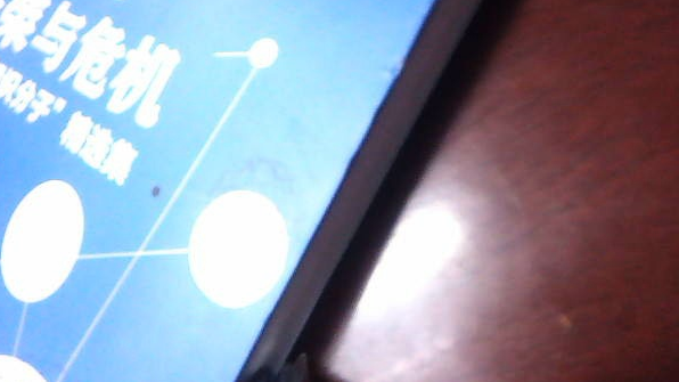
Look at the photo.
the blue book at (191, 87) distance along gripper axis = 0.038 m.
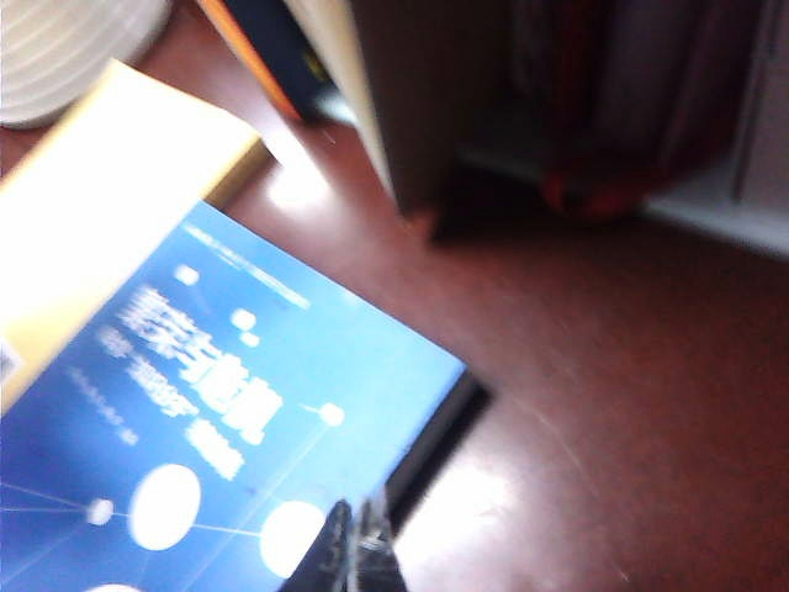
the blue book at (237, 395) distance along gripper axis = 0.096 m.
